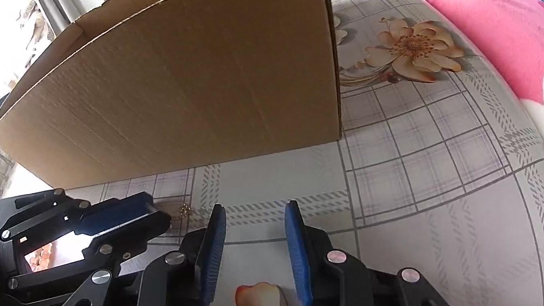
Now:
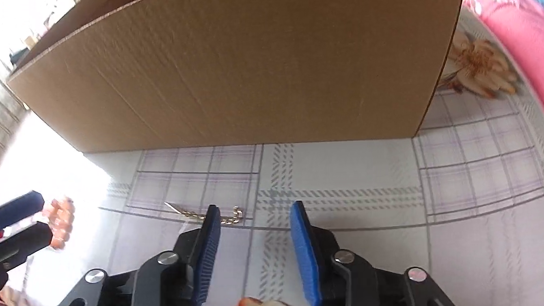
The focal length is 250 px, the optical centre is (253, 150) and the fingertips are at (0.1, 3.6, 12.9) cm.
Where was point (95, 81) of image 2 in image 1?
[49, 131]
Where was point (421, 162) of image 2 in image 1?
[348, 165]
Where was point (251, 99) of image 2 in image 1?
[164, 130]
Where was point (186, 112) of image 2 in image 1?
[121, 148]
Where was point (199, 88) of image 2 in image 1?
[122, 128]
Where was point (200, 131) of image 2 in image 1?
[140, 163]
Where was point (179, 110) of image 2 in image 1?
[115, 147]
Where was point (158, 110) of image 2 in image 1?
[101, 149]
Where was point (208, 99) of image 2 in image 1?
[132, 136]
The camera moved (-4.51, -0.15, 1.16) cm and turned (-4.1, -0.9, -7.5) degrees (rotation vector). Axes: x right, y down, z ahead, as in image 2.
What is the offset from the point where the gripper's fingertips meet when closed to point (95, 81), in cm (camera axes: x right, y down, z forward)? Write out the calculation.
In image 1: (49, 131)
Lens distortion: too large to triangulate
Depth ≈ 11.8 cm
Right of the camera ≈ -9.0 cm
Down from the camera ≈ -3.9 cm
Offset = (right, down, depth) - fingertips = (-9.0, -3.9, 11.8) - (0.1, 3.6, 12.9) = (-9.1, -7.5, -1.1) cm
If I closed now, would that point be between the fingertips? no
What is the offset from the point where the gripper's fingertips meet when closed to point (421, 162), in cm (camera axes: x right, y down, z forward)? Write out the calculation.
In image 1: (348, 165)
Lens distortion: too large to triangulate
Depth ≈ 12.6 cm
Right of the camera ≈ 10.1 cm
Down from the camera ≈ 0.7 cm
Offset = (right, down, depth) - fingertips = (10.1, 0.7, 12.6) - (0.1, 3.6, 12.9) = (10.0, -2.9, -0.3) cm
If I closed now, would that point be between the fingertips? no
